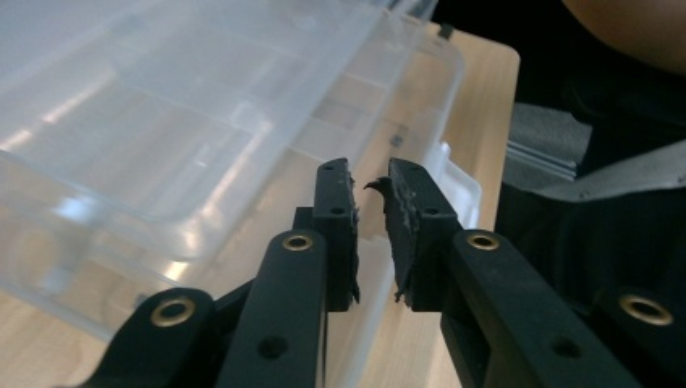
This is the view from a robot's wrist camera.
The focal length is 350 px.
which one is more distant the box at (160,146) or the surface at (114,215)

the box at (160,146)

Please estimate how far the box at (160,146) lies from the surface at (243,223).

12.1 centimetres

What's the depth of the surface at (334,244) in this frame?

8.5 centimetres

